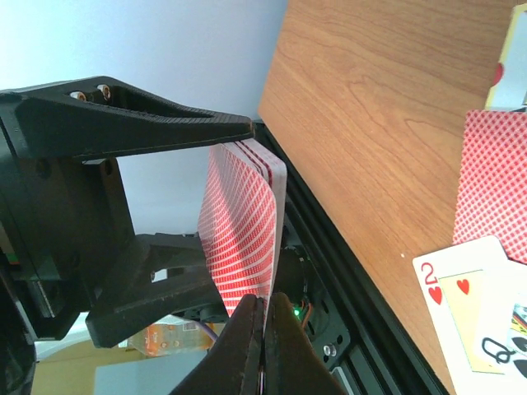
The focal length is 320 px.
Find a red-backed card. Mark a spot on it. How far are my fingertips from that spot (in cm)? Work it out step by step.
Where the fingertips would meet: pixel (267, 311), depth: about 9.5 cm
Red-backed card: pixel (491, 207), depth: about 17.9 cm
Ahead = object depth - fingertip depth = 17.9 - 9.5 = 8.4 cm
Right of the fingertips: about 12.6 cm
Down from the fingertips: about -2.8 cm
Distance = sqrt(ahead^2 + right^2 + down^2) = sqrt(8.4^2 + 12.6^2 + (-2.8)^2) = 15.4 cm
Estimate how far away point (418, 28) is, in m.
0.234
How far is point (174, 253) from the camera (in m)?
0.176
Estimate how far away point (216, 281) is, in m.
0.152
